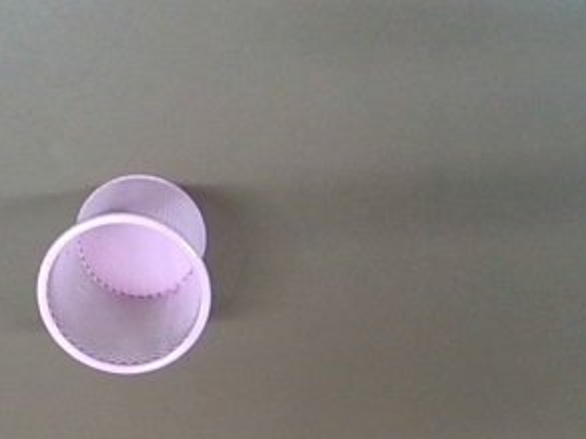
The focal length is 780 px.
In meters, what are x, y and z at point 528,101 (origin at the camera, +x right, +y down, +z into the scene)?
(0.142, -0.071, 0.490)

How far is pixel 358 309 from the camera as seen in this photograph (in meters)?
0.523

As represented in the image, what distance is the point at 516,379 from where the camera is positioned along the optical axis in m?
0.550

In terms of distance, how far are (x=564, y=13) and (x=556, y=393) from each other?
25.8 centimetres

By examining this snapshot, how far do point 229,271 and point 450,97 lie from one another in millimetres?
175

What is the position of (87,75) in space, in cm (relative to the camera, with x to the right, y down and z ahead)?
(-12.3, -8.6, 46.0)

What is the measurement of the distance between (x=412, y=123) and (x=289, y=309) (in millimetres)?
144

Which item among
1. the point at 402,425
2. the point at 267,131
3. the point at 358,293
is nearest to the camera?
the point at 267,131

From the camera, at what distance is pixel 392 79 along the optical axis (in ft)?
1.568

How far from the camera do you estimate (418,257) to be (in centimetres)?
51.5

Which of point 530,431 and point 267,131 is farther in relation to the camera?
point 530,431

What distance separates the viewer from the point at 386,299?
0.522 metres

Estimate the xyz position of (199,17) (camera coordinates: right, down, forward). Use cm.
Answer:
(-5.5, -11.7, 45.6)

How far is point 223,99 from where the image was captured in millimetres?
472

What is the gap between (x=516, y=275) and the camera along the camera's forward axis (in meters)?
0.525

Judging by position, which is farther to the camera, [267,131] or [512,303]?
[512,303]

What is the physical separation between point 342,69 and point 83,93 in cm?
15.5

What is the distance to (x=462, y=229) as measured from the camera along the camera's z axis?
51.1 centimetres

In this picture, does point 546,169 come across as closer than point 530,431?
Yes

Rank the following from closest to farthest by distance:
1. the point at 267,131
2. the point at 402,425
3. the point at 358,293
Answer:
the point at 267,131 → the point at 358,293 → the point at 402,425

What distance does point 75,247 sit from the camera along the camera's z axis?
1.536 ft

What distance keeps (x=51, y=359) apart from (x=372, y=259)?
0.226m

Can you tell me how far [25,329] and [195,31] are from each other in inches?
8.90
